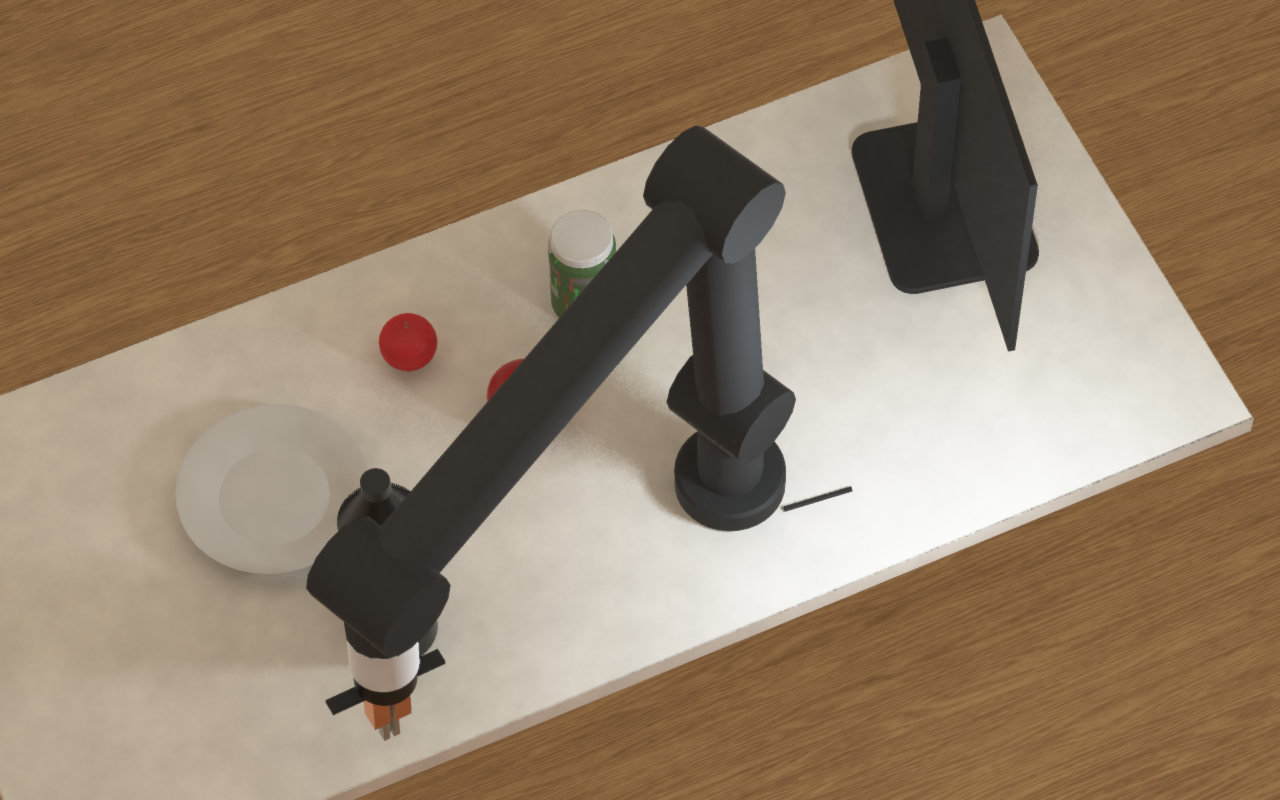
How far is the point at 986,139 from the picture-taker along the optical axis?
3.98m

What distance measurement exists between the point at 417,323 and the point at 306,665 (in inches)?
15.95

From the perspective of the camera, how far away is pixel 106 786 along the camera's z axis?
393.6 centimetres

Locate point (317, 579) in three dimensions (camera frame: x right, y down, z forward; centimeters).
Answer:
(-29.8, 16.6, 353.0)

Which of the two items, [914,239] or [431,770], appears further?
[431,770]

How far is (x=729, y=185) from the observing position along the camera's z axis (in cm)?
354.2

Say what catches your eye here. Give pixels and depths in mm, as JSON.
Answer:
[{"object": "plate", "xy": [267, 487], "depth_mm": 4111}]

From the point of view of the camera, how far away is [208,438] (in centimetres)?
412.5

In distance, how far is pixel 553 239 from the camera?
411.4 cm

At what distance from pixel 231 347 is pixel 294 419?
12.9 cm

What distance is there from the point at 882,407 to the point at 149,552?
2.646 feet

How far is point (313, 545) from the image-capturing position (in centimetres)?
406.5

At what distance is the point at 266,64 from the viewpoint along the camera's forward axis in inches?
219.23

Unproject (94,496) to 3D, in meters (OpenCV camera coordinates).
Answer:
(-0.587, 0.104, 4.112)

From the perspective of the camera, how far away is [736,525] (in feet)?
13.34

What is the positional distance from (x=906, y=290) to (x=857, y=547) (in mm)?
325

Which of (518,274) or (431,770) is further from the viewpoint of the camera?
(431,770)

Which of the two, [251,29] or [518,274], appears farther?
[251,29]
